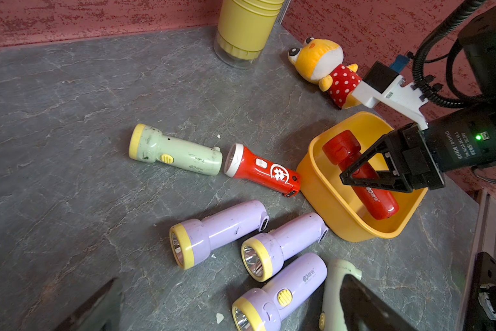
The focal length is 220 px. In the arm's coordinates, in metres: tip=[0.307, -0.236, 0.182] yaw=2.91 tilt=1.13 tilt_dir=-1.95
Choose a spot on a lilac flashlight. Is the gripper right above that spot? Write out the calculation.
Lilac flashlight: pixel (263, 307)
Where the gripper would land: (185, 315)
Error right in the image ≈ 0.070 m
Error up in the image ≈ 0.005 m
Image right, in the arm's axes = (cos(yaw), sin(yaw)) = (cos(2.91), sin(2.91)) = (-0.973, 0.230)
Image up, in the arm's axes = (-sin(yaw), cos(yaw)) = (-0.230, -0.973)
Move = error right · image right + error up · image up = 0.070 · (-0.973, 0.230) + 0.005 · (-0.230, -0.973) = (-0.069, 0.011) m
Goal = tip + move = (0.307, -0.236) + (-0.069, 0.011) = (0.238, -0.225) m
Length of the move = √((-0.069)² + 0.011²) = 0.070 m
Lined up (within 0.02 m)? 0.070 ≥ 0.02, so no
